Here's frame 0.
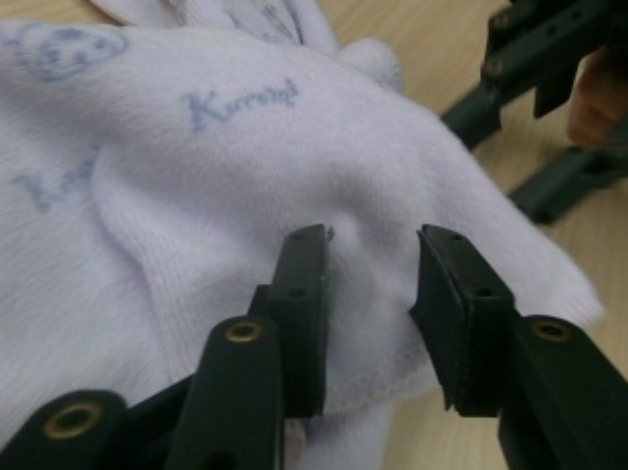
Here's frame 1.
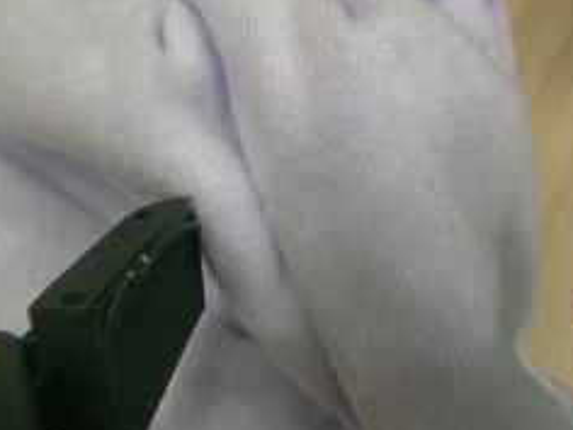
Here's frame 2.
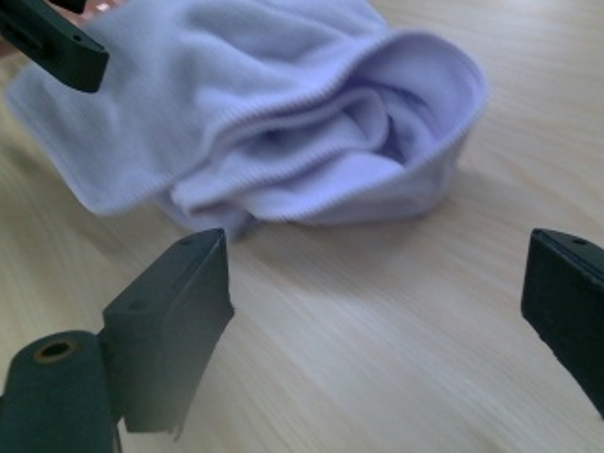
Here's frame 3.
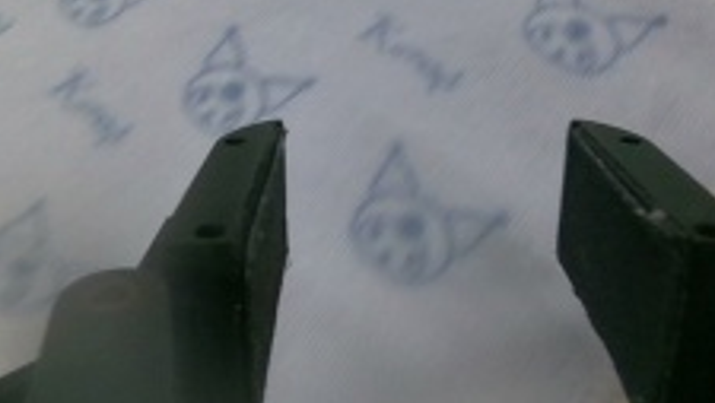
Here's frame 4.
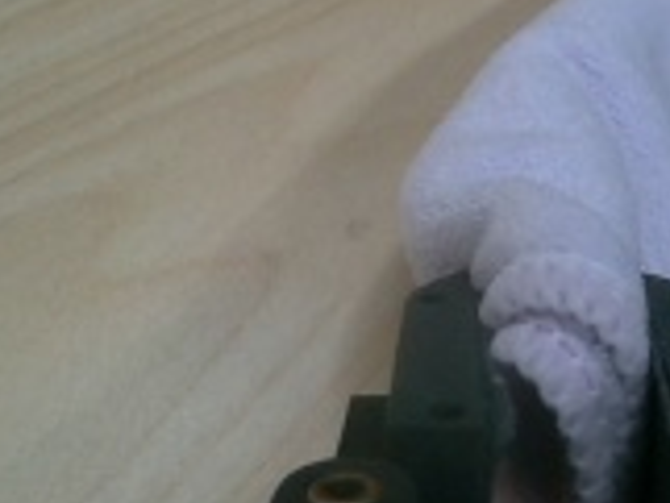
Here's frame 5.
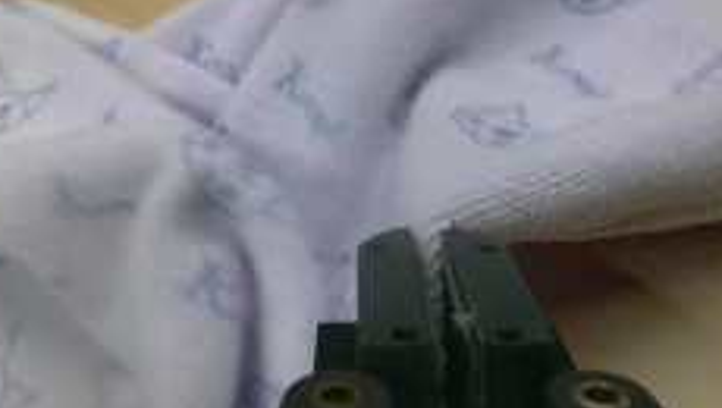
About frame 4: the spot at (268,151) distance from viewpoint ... 14cm
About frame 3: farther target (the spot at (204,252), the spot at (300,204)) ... the spot at (300,204)
